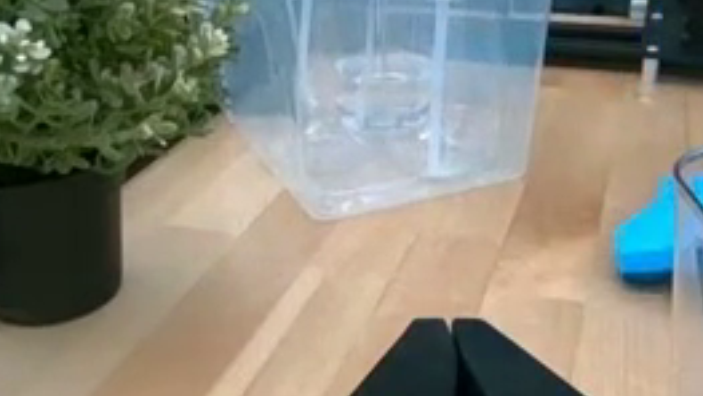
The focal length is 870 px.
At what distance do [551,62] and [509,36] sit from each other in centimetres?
28.2

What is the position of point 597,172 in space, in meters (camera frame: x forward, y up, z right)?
(0.542, 0.016, 0.155)

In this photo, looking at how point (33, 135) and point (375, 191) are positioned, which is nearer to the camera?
point (33, 135)

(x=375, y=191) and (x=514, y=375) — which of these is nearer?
(x=514, y=375)

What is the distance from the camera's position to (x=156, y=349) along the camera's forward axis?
38.8cm

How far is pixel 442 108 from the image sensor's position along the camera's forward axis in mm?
487

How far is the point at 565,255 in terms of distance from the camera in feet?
1.475

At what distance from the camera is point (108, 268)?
413 mm

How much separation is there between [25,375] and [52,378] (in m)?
0.012

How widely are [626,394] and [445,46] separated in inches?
8.24

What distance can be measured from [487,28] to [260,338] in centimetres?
20.9

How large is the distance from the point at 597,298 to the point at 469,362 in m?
0.340

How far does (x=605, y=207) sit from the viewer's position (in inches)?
19.65

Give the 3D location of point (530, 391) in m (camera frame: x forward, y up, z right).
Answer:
(0.082, -0.018, 0.017)

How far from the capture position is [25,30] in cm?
30.1

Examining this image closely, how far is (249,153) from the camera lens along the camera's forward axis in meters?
0.584

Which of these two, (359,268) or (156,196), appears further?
(156,196)

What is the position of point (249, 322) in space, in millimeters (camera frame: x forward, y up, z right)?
(405, -58, -47)

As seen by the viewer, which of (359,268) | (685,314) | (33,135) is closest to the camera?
(33,135)

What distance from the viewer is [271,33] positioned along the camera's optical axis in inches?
18.05

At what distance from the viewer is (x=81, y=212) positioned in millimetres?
374

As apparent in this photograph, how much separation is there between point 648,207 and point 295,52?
204 millimetres

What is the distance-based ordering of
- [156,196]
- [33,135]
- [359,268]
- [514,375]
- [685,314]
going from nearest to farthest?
[514,375], [33,135], [685,314], [359,268], [156,196]
